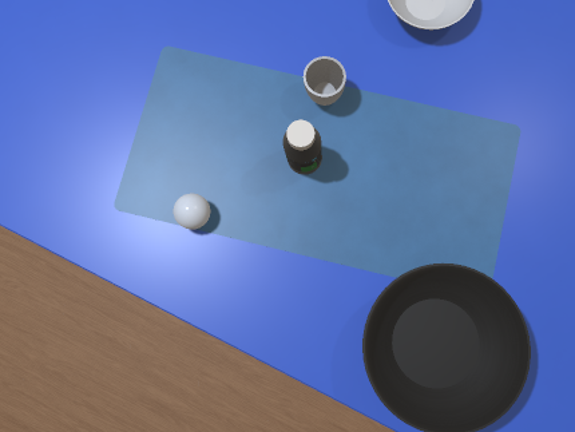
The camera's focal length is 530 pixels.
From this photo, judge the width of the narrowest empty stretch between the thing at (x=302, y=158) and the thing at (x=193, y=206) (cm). 10.8
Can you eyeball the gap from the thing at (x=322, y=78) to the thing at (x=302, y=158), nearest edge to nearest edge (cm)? 4.1
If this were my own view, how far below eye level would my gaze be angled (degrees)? 80
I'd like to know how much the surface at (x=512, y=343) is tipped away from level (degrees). 61
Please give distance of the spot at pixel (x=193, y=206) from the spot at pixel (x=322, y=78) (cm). 22.8
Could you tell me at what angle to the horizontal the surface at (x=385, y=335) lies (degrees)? 46
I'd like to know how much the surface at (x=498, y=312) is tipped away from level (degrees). 56
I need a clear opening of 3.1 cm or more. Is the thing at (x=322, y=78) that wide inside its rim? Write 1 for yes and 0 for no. 1
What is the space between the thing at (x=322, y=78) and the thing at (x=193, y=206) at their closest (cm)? 17.6
